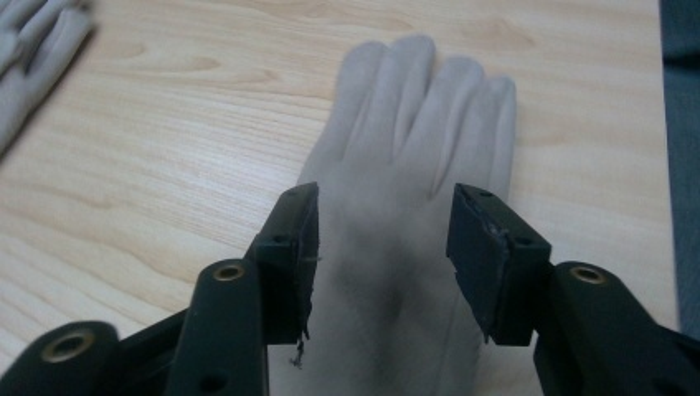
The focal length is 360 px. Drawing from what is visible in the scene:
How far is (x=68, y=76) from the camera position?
8.06 inches

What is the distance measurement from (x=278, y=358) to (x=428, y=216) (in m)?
0.077

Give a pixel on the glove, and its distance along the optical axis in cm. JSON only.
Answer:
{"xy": [421, 124], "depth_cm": 17.1}

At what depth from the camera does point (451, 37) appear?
19.9 cm

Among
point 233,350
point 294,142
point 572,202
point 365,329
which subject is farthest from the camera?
point 294,142

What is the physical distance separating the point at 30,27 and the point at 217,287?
23.6 centimetres

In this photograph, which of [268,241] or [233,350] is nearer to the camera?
[233,350]

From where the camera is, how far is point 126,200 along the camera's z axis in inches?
6.40

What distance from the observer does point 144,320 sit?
0.136 metres

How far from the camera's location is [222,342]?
5.2cm

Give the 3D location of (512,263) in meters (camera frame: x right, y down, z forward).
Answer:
(0.032, 0.013, 0.070)

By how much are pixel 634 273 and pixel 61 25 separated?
31.2 centimetres

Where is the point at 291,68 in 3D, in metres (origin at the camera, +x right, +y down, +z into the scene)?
(-0.032, -0.071, 0.196)

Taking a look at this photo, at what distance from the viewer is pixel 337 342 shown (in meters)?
0.126

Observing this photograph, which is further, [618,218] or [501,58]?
[501,58]

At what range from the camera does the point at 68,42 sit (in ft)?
0.675

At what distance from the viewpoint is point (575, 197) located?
0.149 metres

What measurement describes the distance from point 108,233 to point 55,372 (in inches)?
4.93
